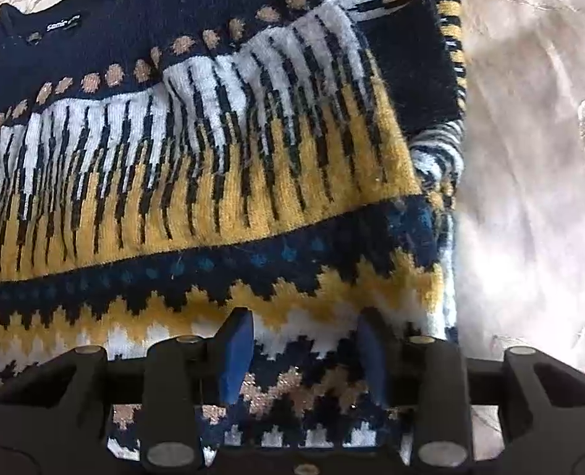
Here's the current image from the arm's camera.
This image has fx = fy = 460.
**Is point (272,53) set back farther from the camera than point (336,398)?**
yes

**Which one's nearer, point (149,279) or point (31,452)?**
Pretty sure it's point (31,452).

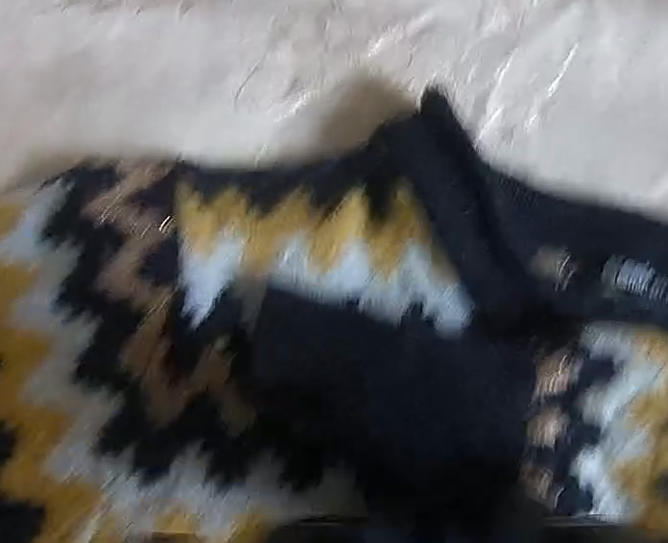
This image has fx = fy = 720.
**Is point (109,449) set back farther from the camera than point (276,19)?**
no

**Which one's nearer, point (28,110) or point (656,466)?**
Pretty sure it's point (656,466).

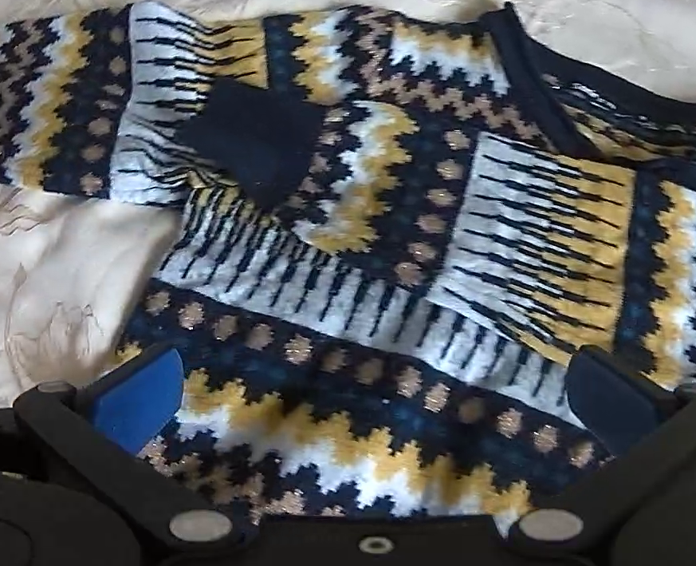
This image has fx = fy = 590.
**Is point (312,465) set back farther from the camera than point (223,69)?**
no

